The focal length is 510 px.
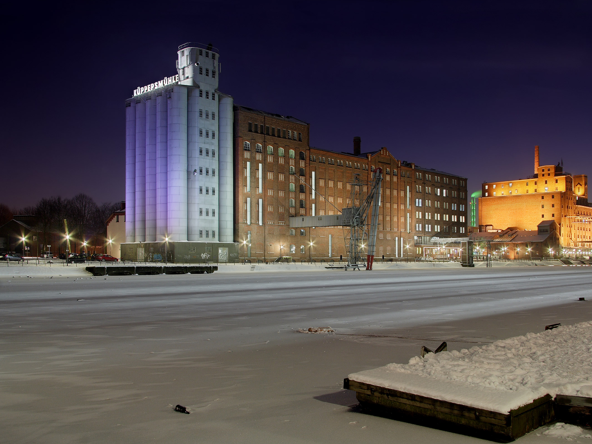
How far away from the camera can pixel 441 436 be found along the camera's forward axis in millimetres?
5526

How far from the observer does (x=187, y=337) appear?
13.1 meters

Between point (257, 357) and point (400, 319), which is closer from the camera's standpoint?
point (257, 357)

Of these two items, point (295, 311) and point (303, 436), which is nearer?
point (303, 436)

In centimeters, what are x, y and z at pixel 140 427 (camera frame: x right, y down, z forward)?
(-184, 243, 609)

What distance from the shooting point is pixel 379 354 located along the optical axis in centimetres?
1050

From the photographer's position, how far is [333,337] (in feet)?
42.9

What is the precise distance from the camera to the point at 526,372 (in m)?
6.29

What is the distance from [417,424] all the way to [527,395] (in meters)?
1.25

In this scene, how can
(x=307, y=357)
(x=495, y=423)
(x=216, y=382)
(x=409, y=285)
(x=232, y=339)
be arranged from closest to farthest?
1. (x=495, y=423)
2. (x=216, y=382)
3. (x=307, y=357)
4. (x=232, y=339)
5. (x=409, y=285)

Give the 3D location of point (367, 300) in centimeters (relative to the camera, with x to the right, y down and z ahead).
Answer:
(342, 376, 2432)

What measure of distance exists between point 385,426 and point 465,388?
3.34 feet

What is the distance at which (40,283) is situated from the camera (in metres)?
38.8

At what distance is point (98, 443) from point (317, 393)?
123 inches

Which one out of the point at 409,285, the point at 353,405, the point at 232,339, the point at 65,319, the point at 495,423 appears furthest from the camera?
the point at 409,285

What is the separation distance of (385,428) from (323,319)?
11.2m

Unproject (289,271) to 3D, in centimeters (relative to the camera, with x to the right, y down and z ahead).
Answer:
(-82, 647, 6648)

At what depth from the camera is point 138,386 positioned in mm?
8077

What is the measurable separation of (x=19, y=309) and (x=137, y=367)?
1315cm

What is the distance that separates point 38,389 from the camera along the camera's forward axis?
8004mm

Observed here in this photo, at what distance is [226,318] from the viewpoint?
17351 mm

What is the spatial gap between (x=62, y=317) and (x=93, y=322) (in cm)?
188

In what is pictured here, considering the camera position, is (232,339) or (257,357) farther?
(232,339)
